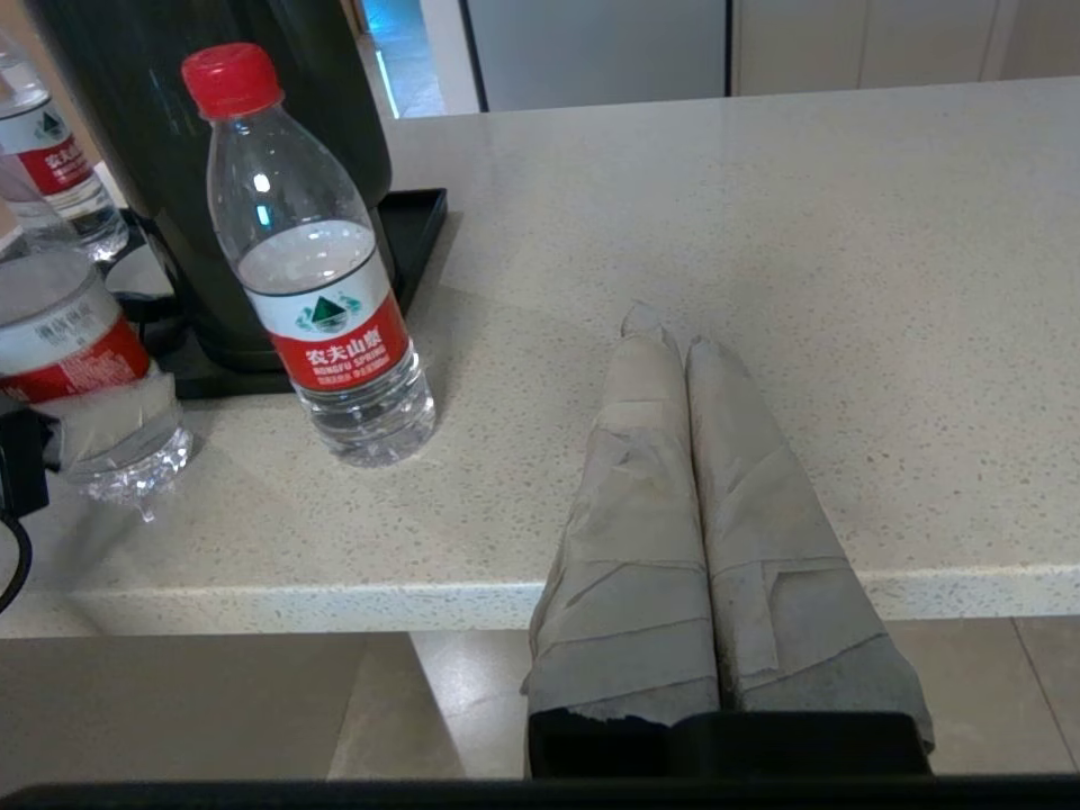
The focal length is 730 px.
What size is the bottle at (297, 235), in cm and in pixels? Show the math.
Actual size ≈ 20.2 cm
Endpoints: (204, 49), (407, 455)
Apparent size = √((407 − 204)² + (455 − 49)²) = 454 px
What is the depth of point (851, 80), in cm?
189.5
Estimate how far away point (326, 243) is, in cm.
30.4
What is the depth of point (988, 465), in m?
0.355
